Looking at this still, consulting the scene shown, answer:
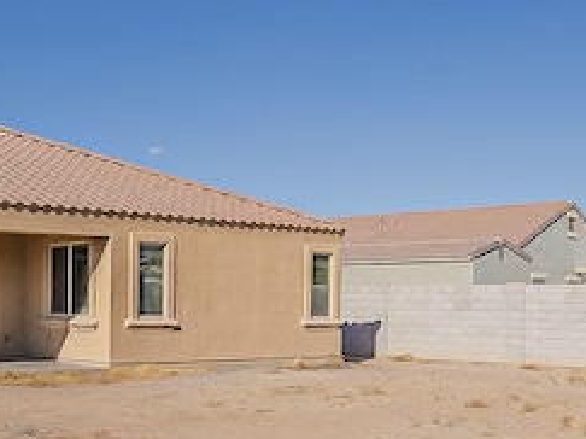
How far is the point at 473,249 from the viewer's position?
113 feet

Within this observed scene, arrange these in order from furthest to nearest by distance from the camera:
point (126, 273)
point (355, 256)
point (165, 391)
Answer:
1. point (355, 256)
2. point (126, 273)
3. point (165, 391)

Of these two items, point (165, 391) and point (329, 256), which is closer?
point (165, 391)

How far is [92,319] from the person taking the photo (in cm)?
1817

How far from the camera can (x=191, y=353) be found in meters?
19.2

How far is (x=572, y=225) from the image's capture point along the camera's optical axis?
41.1m

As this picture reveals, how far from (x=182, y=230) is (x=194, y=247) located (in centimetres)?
46

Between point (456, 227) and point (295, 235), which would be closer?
point (295, 235)

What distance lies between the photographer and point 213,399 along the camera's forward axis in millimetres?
14561

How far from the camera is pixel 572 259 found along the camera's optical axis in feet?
135

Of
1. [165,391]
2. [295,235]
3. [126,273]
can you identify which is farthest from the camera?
[295,235]

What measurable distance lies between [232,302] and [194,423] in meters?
8.25

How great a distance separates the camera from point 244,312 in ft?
66.5

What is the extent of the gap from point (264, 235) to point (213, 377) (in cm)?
394

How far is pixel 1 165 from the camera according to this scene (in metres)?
19.0

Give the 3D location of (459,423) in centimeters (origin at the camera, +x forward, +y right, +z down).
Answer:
(1234, 215, 265)

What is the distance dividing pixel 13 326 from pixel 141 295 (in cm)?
304

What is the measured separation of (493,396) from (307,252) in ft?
23.0

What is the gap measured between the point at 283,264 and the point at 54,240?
5125 mm

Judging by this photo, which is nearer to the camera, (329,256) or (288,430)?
(288,430)

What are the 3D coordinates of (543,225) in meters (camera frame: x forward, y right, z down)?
(38.33, 9.84, 0.30)

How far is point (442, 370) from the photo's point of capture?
21.5 m

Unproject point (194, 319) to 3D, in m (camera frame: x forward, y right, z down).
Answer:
(19.31, -2.02, 2.04)
